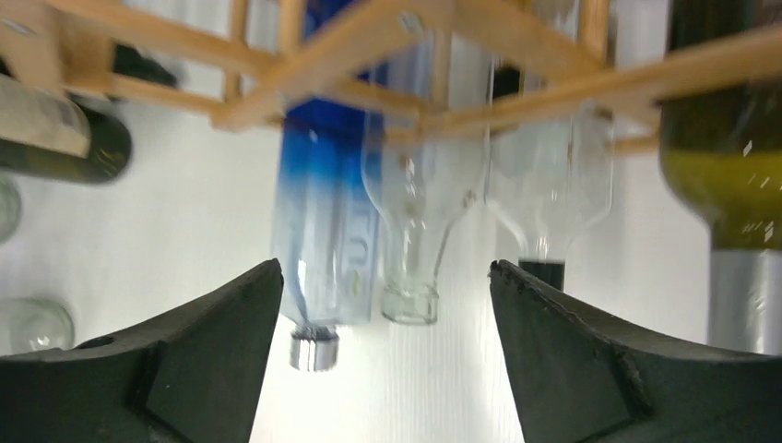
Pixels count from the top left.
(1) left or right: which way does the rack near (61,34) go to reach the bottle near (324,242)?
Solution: right
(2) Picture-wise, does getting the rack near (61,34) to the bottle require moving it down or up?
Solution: down
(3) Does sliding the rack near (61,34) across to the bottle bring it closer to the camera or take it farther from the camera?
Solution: farther
